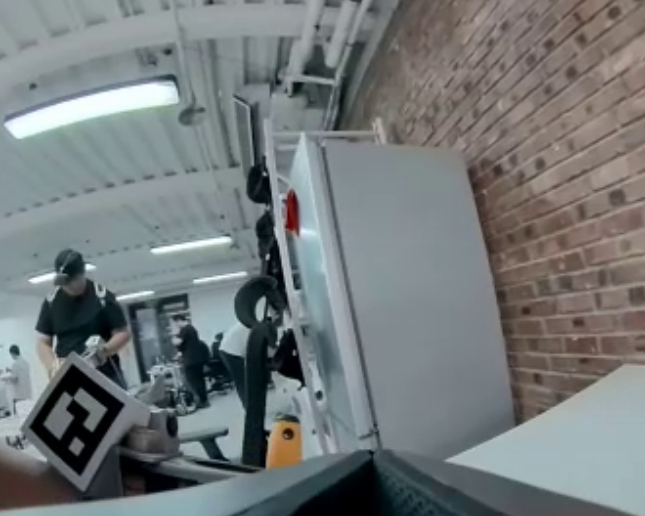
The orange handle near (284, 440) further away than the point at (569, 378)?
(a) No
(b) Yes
(a)
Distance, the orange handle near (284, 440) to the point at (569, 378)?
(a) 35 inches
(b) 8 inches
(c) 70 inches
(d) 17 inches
(a)
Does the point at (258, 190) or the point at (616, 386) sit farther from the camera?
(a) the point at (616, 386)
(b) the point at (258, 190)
(b)
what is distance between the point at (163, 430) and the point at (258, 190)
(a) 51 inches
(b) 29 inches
(a)
